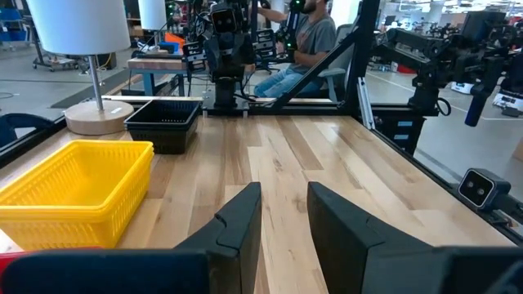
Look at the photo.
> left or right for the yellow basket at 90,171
Easy: left.
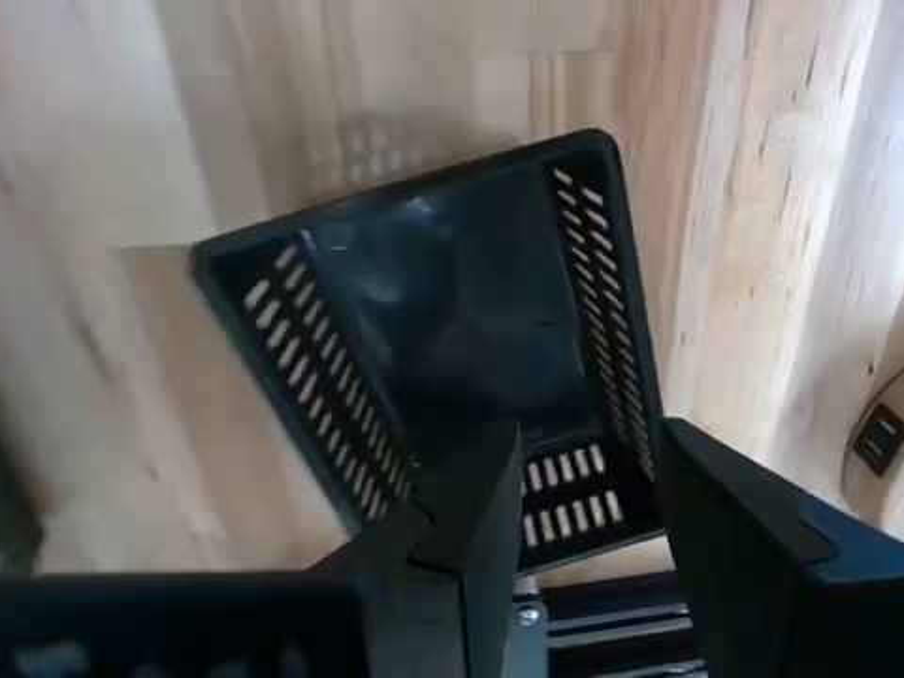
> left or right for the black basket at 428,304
Easy: left.
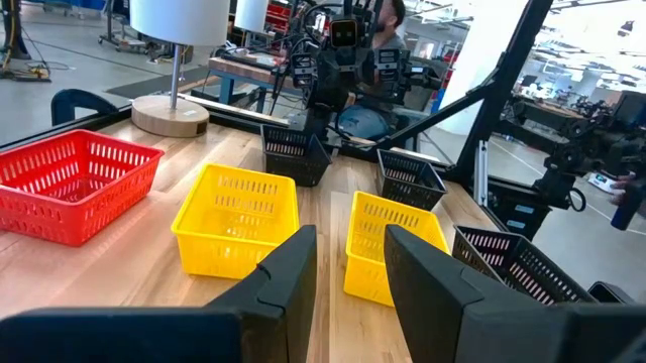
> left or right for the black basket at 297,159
Easy: left.
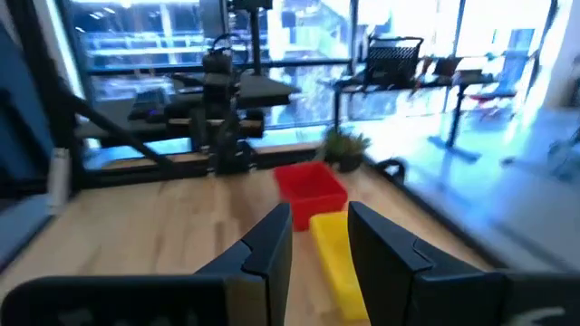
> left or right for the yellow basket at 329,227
Easy: right.
